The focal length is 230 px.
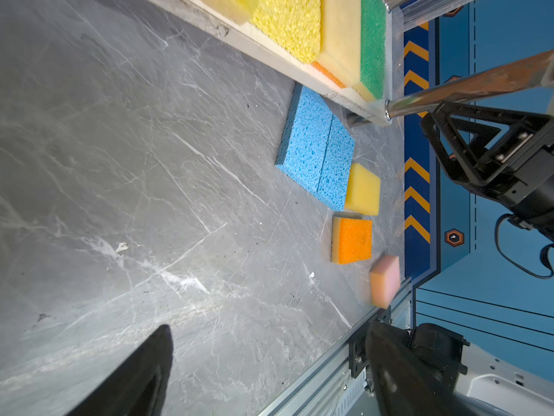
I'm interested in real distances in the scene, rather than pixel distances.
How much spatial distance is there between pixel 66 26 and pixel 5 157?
0.276ft

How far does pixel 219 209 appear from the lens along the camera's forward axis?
22.4 centimetres

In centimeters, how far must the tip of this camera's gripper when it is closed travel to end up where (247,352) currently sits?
18.8

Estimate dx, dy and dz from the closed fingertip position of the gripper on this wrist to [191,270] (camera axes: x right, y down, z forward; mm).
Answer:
(-72, 2, 110)

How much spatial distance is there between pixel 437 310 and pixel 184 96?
83.0 cm

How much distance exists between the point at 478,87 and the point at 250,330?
38.8 centimetres

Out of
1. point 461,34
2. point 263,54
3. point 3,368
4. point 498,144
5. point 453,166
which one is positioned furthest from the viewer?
point 461,34

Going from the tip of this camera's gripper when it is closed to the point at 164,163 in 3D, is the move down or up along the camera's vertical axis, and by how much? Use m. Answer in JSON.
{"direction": "up", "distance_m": 0.083}

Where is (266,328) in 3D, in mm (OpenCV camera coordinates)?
(-13, 132, 275)

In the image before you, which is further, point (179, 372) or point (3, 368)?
point (179, 372)

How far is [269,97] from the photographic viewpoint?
27.1 centimetres

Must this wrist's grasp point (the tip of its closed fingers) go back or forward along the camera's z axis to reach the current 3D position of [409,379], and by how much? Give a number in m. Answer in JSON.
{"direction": "back", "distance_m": 0.025}

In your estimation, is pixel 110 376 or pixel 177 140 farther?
pixel 177 140

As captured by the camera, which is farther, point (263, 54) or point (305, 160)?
point (305, 160)

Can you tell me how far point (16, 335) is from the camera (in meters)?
0.128

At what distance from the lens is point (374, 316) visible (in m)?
0.516

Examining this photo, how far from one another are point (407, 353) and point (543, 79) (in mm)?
364

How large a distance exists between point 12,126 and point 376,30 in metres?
0.348

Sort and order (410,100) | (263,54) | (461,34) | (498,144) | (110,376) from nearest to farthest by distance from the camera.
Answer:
(110,376)
(263,54)
(498,144)
(410,100)
(461,34)

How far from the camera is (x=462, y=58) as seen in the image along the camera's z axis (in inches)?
25.02

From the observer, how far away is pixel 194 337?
0.681 feet

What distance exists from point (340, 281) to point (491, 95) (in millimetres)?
316

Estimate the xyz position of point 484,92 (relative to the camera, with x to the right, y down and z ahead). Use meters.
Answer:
(0.258, -0.134, 0.295)

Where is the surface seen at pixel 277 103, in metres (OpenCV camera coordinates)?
(0.000, -0.119, 0.280)

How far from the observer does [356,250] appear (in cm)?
40.4

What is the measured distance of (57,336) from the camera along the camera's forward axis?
141 mm

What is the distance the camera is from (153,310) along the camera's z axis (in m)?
0.182
